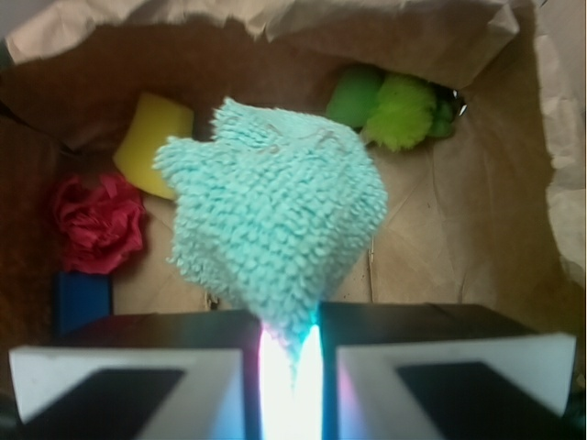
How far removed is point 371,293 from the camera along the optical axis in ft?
0.629

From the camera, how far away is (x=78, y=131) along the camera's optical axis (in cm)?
18.5

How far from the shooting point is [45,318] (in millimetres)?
158

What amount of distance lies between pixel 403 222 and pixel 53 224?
0.703 feet

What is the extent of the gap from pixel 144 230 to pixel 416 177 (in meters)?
0.189

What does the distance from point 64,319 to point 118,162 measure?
9.5 cm

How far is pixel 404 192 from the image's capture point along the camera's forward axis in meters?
0.206

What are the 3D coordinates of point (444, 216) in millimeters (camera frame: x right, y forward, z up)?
(113, 202, 5)

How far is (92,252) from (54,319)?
0.141ft

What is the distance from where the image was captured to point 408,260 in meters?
0.197

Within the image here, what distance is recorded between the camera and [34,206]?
0.526ft

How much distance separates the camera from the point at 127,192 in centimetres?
18.2

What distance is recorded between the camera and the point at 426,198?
206mm

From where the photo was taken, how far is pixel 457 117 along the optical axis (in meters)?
0.180

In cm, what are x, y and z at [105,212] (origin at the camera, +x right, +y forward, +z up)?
(-10.1, 17.2, 0.7)

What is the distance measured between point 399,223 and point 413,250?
0.066 ft

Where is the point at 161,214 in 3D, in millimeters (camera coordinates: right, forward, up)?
(-78, 201, 7)

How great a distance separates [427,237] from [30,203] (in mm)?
242
